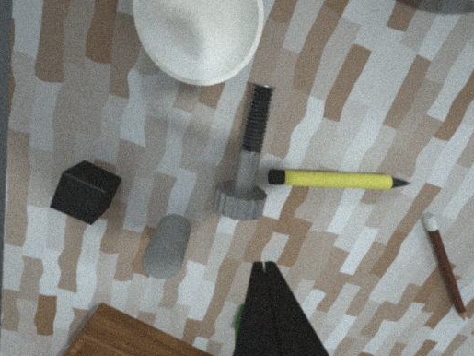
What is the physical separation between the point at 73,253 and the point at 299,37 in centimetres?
24.9

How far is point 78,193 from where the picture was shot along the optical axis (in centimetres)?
17.3

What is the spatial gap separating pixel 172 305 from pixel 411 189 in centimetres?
24.1

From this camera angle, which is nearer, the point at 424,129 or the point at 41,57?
the point at 41,57

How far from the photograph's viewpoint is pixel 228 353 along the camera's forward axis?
0.269 metres

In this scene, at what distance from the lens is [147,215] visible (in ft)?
0.696

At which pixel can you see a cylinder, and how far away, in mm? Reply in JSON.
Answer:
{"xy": [167, 247], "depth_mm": 169}

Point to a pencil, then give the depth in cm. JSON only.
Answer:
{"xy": [444, 263], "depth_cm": 22.9}

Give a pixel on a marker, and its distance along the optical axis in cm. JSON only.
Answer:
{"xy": [333, 180], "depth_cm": 19.5}

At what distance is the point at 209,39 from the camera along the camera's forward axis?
16.7 cm

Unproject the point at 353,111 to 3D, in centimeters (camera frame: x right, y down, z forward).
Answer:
(8.8, -5.0, 19.0)

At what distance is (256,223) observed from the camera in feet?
0.717

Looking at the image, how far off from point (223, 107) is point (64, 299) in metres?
0.229

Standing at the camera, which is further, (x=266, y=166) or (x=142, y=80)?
(x=266, y=166)

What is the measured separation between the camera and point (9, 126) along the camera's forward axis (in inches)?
7.29

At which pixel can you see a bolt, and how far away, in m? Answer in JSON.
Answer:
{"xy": [249, 153], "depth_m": 0.170}

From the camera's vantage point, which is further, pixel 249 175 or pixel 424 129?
pixel 424 129

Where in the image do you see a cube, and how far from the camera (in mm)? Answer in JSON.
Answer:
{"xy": [84, 192], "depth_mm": 172}

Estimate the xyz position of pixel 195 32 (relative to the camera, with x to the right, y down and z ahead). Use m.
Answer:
(-0.026, -0.094, 0.166)

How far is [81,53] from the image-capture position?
171 mm

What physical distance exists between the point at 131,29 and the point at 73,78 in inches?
2.08

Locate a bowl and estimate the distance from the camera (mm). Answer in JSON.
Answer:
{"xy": [198, 17], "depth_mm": 163}

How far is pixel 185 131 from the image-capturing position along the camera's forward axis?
191 mm
